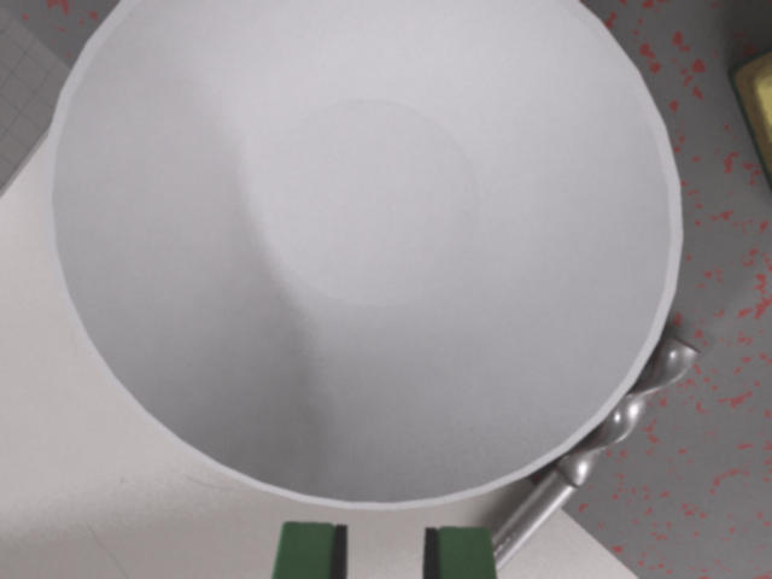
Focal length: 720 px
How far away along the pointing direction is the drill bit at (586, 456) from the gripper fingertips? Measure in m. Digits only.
0.126
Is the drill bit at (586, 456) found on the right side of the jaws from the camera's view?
yes
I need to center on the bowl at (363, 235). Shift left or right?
left
